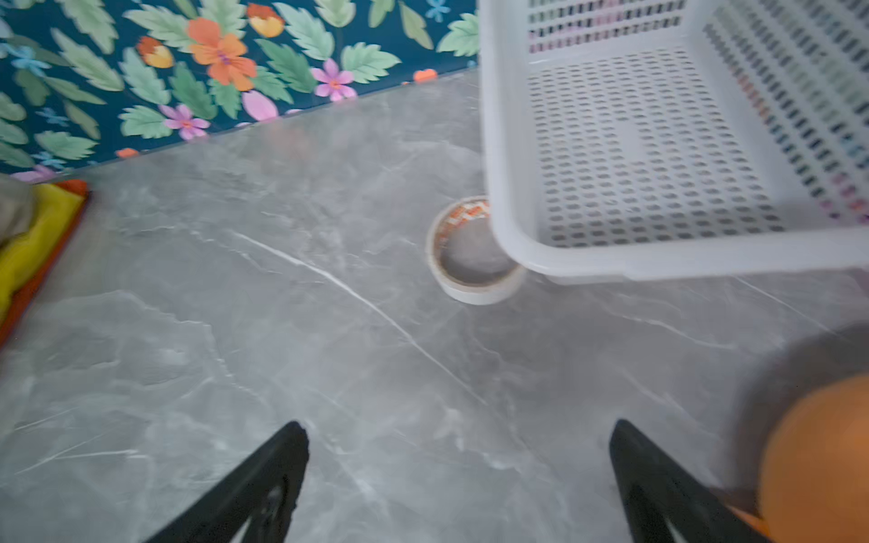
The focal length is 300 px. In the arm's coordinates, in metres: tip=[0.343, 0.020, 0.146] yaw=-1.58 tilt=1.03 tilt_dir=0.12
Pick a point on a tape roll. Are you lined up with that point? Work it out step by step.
Tape roll: pixel (467, 287)
Where the gripper would land if lowered straight down: (492, 448)
Gap right in the image ~ -0.010 m
Gap up in the image ~ 0.102 m
Image right, in the arm's axes = (cos(yaw), sin(yaw)) = (cos(-1.58), sin(-1.58)) = (-0.009, -1.000)
Image up, in the arm's axes = (-sin(yaw), cos(yaw)) = (1.000, -0.009)
Move = gap right * image right + gap up * image up = -0.010 * (-0.009, -1.000) + 0.102 * (1.000, -0.009) = (0.102, 0.009) m
Target = tip + move = (0.343, 0.020) + (0.102, 0.009) = (0.445, 0.029) m
Length of the move = sqrt(0.102**2 + 0.009**2) = 0.102 m
Lined up (within 0.02 m)? 0.102 >= 0.02, so no
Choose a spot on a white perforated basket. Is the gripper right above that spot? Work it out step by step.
White perforated basket: pixel (611, 263)
Where the gripper would land if lowered straight down: (492, 448)
Gap right in the image ~ 0.069 m
Gap up in the image ~ 0.067 m
Image right, in the arm's axes = (cos(yaw), sin(yaw)) = (cos(-1.58), sin(-1.58)) = (-0.009, -1.000)
Image up, in the arm's axes = (-sin(yaw), cos(yaw)) = (1.000, -0.009)
Move = gap right * image right + gap up * image up = 0.069 * (-0.009, -1.000) + 0.067 * (1.000, -0.009) = (0.066, -0.070) m
Target = tip + move = (0.343, 0.020) + (0.066, -0.070) = (0.409, -0.050) m
Length of the move = sqrt(0.066**2 + (-0.070)**2) = 0.096 m
Lined up (within 0.02 m)? 0.096 >= 0.02, so no
